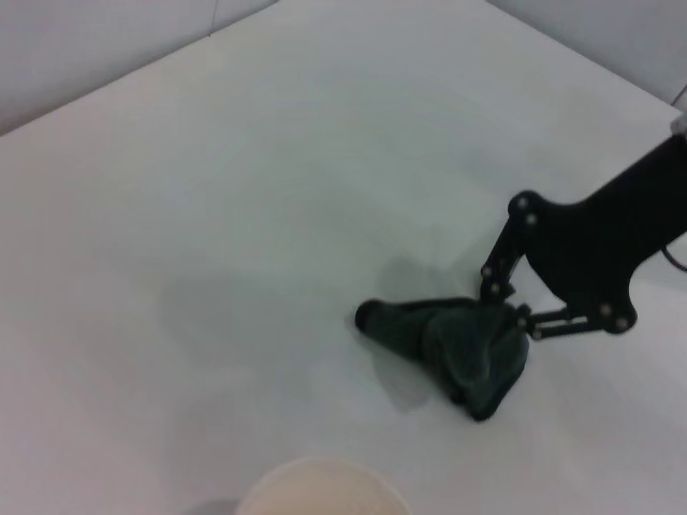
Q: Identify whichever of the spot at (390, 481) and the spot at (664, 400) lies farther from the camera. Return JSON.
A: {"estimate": "spot at (664, 400)"}
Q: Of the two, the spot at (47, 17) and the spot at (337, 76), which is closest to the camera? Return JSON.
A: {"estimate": "spot at (47, 17)"}
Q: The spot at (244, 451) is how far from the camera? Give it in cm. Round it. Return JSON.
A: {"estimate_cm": 33}
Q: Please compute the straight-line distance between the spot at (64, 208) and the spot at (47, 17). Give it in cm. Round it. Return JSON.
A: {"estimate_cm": 12}
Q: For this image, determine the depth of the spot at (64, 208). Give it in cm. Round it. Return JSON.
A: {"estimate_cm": 39}
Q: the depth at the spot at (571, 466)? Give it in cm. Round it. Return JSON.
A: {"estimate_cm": 39}
